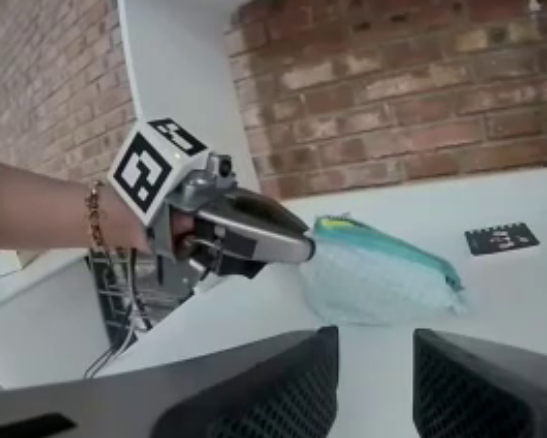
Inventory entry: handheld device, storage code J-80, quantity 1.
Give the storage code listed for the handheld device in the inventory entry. The storage code listed is J-80.
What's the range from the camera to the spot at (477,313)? ~27.8 cm.
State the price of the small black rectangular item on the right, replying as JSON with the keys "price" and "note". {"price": null, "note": "The price can't be told from the photo."}
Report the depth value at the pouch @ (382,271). ~26.4 cm.
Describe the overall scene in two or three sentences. A person's arm, with a chain bracelet at the wrist, reaches in from the left holding a silver and black device with a marker cube attached. Its tip meets a teal and pale, translucent bag-like item on a white surface, with a brick wall behind. Two dark gripper fingers show along the bottom edge.
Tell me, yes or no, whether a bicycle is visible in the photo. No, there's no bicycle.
